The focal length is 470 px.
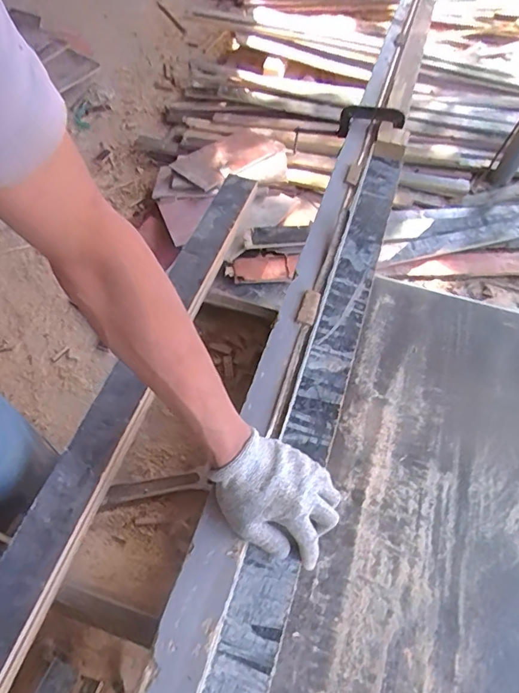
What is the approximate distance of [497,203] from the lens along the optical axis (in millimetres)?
2015

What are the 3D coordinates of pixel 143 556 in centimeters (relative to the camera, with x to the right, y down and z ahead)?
(-15.1, 27.3, 61.9)

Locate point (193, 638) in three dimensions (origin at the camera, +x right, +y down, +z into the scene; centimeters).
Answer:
(-6.4, 28.4, 46.2)

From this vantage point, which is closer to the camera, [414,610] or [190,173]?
[414,610]

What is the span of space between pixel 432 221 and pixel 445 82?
926mm

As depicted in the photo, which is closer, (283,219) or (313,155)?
(283,219)

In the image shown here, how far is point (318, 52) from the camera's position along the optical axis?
6.888ft

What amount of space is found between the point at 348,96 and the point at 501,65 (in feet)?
3.051

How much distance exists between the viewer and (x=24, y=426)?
658 millimetres

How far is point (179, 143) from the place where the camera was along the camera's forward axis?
89.76 inches

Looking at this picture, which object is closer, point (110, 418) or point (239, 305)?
point (110, 418)

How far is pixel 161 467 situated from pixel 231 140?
1863 mm

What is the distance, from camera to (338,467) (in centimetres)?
63.1

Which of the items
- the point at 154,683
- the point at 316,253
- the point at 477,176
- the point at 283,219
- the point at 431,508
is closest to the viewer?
the point at 154,683

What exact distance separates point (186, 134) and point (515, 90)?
156.0 cm

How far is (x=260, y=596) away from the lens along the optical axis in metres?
0.512

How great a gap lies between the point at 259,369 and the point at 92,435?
0.782 feet

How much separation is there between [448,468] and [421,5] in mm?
1539

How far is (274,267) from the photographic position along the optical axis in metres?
1.721

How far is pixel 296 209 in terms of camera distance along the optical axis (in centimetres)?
188.6

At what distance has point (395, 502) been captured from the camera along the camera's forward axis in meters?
0.606

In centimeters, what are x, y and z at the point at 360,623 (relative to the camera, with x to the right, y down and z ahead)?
(11.2, 30.7, 52.5)

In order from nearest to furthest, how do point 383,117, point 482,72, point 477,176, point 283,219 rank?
1. point 383,117
2. point 283,219
3. point 477,176
4. point 482,72
